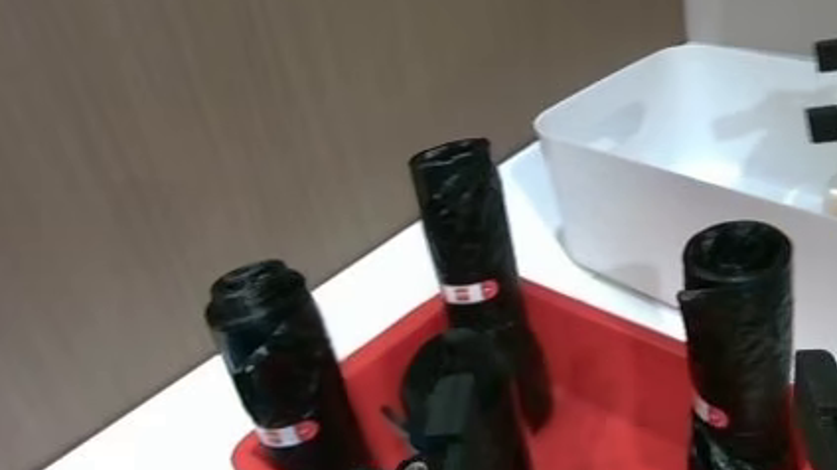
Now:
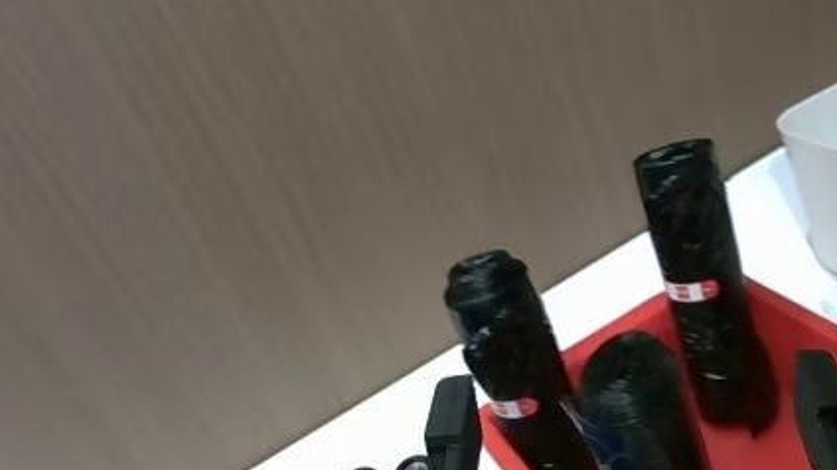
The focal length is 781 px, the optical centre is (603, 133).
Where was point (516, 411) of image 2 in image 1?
[292, 438]
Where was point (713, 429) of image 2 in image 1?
hidden
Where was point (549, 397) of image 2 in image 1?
[330, 418]
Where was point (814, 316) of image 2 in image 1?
[588, 308]
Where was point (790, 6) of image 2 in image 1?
[530, 13]
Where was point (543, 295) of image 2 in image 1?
hidden
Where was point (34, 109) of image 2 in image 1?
out of view
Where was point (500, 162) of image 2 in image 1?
[232, 169]
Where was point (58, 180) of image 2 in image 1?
out of view
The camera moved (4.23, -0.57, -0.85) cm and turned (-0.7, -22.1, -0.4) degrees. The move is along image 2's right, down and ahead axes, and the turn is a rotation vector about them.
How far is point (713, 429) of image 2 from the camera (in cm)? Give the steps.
In image 1: hidden, so can't triangulate
Estimated depth ≈ 44.5 cm
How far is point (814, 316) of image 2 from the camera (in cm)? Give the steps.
In image 1: (588, 308)
Lens distortion: small
With the camera's turn undone = (588, 308) rotated by (0.7, 22.1, 0.4) degrees = (901, 311)
Disparity in x = 901 - 814 = 87 px
Pixels from centre = 901 - 603 = 298 px
Depth = (focal length × move right - pixels from centre × move ahead) / disparity = (781 × 4.23 - 298 × (-0.85)) / 87 = (3303.63 - (-253.3)) / 87 = 3556.93 / 87 = 40.9 cm
